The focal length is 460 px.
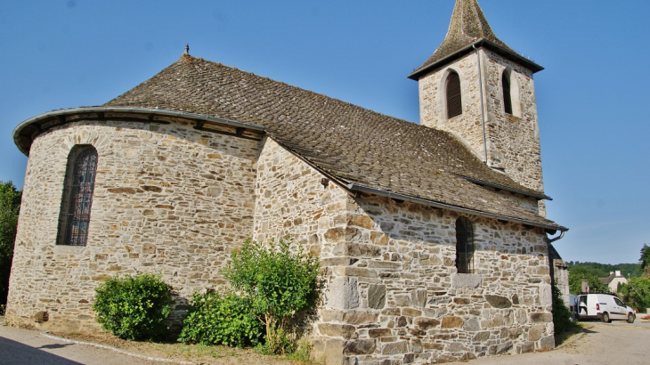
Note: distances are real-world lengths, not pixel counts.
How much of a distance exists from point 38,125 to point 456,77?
47.5 ft

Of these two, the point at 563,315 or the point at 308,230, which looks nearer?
the point at 308,230

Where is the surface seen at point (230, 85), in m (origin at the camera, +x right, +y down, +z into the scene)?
(-2.55, -2.62, 12.41)

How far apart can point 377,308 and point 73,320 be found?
19.4ft

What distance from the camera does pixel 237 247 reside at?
10164 millimetres

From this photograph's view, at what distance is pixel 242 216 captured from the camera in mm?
10344

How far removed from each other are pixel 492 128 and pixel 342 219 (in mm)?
10579

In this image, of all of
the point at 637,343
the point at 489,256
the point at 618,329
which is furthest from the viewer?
the point at 618,329

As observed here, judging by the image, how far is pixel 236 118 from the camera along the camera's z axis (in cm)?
1038

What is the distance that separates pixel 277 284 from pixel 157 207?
10.6ft

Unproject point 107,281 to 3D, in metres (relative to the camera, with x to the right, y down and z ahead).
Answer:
(-4.14, 1.89, 8.77)

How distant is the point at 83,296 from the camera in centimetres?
906

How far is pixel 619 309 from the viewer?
22250 mm

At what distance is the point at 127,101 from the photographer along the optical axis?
10125mm

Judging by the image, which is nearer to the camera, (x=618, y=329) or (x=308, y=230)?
(x=308, y=230)

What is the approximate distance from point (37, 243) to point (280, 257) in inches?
210

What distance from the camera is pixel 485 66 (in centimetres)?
1720

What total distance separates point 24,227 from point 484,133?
13954 millimetres

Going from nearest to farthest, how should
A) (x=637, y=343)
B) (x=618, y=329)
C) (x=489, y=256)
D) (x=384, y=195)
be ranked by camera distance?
1. (x=384, y=195)
2. (x=489, y=256)
3. (x=637, y=343)
4. (x=618, y=329)

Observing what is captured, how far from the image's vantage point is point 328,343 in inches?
301

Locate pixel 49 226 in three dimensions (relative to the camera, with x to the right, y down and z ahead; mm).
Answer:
(-5793, 927, 9695)

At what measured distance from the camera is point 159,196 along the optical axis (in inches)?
377
